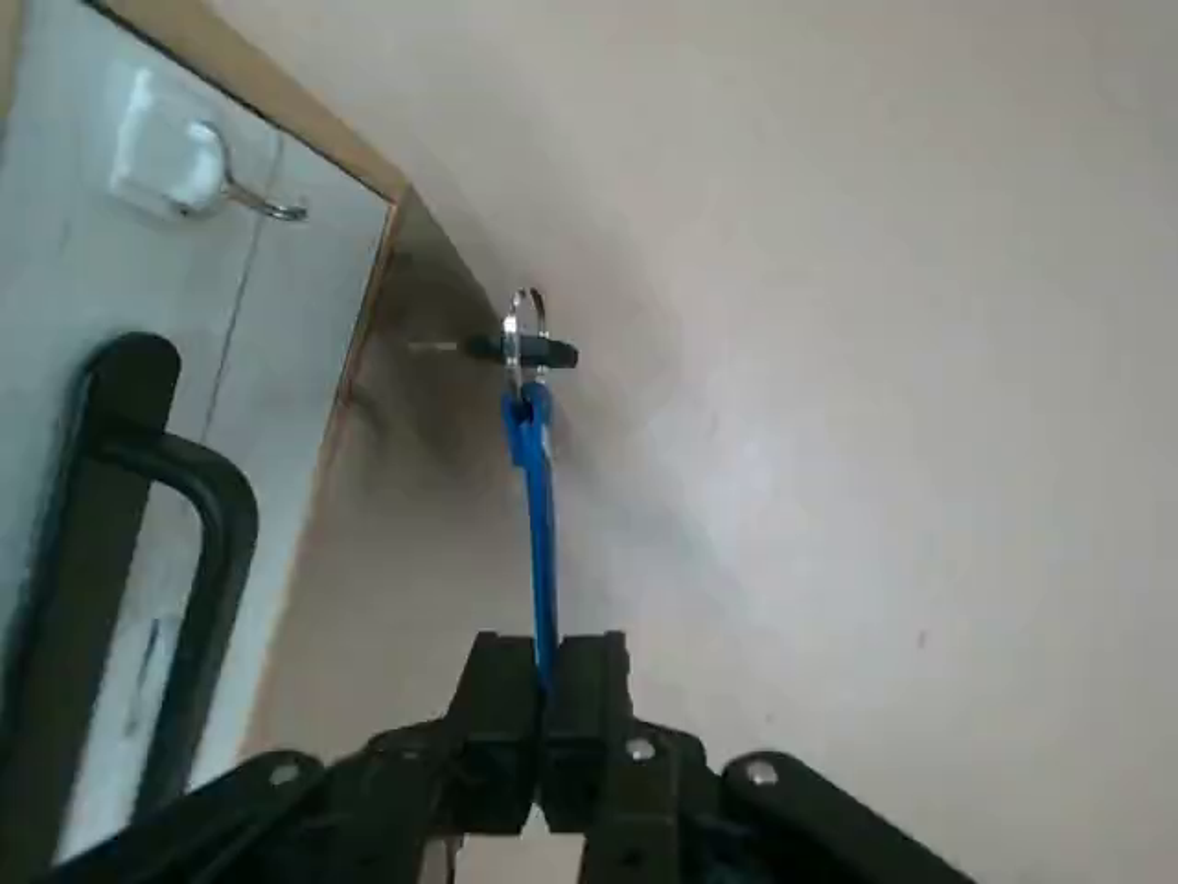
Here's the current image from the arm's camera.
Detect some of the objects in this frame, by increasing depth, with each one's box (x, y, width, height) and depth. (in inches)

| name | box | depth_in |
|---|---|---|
| white door | [0, 0, 280, 772] | 5.1 |
| black door handle | [0, 333, 258, 547] | 5.8 |

